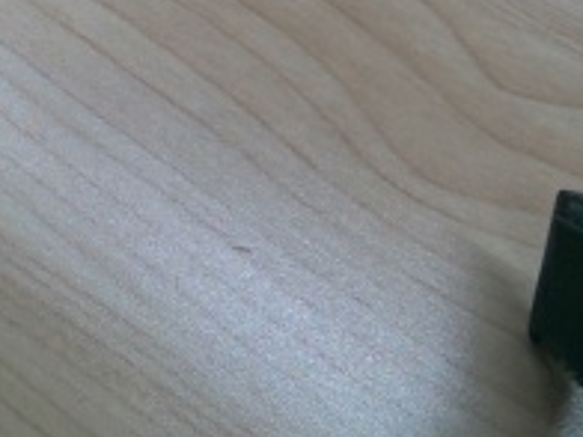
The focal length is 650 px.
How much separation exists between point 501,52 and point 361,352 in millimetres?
64

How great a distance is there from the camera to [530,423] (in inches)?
4.02

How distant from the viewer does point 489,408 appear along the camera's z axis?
10.2cm

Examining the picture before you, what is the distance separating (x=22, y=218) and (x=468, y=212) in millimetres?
73

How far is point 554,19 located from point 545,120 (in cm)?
2.4

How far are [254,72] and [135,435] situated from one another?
0.212 feet

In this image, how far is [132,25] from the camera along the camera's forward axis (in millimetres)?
117

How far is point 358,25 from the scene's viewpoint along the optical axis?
0.412ft

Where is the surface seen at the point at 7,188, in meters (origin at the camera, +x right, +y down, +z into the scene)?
(-0.047, -0.005, 0.100)

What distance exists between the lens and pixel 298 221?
108 millimetres

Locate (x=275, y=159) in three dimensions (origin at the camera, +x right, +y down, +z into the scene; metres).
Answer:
(-0.003, -0.010, 0.111)

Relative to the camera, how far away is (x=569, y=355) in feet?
0.299

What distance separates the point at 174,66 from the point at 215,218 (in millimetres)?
31

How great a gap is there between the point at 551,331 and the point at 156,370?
0.182 feet

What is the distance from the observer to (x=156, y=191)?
0.344 feet

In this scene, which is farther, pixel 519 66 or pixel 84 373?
pixel 519 66

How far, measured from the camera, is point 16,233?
0.319ft

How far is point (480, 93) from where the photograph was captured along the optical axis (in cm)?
12.4

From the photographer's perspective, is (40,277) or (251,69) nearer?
(40,277)

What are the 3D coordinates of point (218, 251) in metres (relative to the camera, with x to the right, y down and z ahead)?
(-0.012, 0.005, 0.103)

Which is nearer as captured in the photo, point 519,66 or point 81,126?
point 81,126
